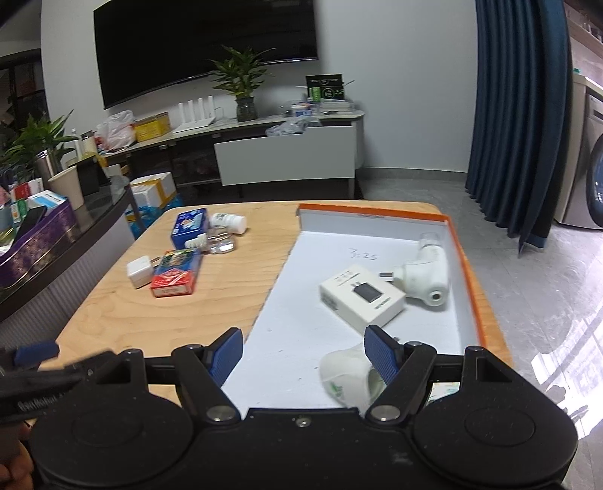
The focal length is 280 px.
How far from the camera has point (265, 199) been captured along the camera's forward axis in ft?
4.801

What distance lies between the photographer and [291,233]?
0.452 meters

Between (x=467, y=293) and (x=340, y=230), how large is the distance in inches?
8.62

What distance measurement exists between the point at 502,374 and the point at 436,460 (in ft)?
0.147

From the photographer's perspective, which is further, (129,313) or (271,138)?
(271,138)

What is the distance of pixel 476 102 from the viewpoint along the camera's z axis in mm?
1126

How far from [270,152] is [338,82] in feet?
1.845

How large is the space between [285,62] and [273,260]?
4.269ft

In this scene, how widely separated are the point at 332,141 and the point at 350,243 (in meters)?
0.821

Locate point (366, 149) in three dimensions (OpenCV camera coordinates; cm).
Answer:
(36.4, -68.7, 154.0)

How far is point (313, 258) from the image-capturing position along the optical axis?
388mm

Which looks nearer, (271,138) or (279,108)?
(271,138)

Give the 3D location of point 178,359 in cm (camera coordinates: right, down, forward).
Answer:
(-4.2, 3.1, 8.4)

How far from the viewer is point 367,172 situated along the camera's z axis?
1.627m

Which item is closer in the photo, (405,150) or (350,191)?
(350,191)

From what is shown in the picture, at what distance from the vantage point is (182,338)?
290 mm

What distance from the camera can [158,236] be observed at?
492 millimetres

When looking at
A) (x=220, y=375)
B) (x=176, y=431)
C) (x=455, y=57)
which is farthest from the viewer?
(x=455, y=57)

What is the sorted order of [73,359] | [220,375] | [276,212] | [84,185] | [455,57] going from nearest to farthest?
[220,375], [73,359], [276,212], [84,185], [455,57]

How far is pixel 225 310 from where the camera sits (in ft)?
1.061

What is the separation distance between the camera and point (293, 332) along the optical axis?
0.288m

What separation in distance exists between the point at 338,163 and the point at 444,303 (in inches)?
38.04

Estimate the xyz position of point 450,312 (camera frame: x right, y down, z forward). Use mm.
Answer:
(167, 53, 289)
